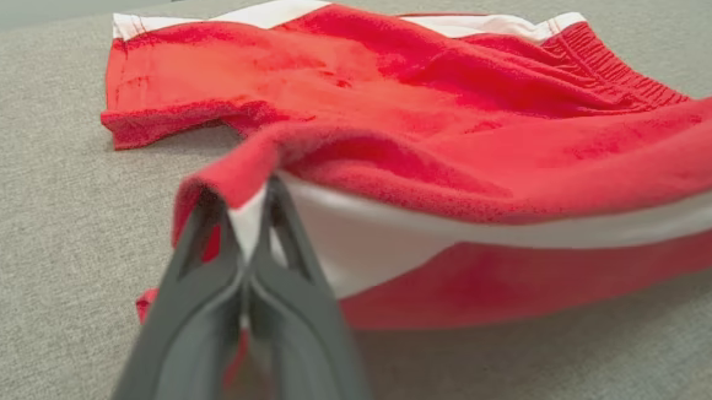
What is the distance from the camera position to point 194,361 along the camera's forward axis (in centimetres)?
6.8

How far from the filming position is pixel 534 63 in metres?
0.354

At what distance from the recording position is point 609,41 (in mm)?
447

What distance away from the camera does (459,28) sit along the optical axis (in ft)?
1.216

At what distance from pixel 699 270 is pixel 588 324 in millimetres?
65

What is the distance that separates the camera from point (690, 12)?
0.516 metres

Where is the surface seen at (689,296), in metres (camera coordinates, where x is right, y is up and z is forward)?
(0.131, -0.038, 0.277)

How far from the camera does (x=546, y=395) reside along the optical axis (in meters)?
0.232

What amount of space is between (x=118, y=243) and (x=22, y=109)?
0.126m

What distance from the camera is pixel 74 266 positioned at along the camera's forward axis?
0.739ft

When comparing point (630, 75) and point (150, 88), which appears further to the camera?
point (630, 75)

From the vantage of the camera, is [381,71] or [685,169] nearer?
[685,169]

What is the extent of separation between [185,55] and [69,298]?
6.80 inches

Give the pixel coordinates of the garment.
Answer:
(452, 140)

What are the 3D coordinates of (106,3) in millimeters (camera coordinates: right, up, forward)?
(-310, 249, 695)

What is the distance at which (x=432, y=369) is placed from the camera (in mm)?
228

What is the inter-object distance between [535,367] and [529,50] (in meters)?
0.192

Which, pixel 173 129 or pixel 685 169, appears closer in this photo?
pixel 685 169
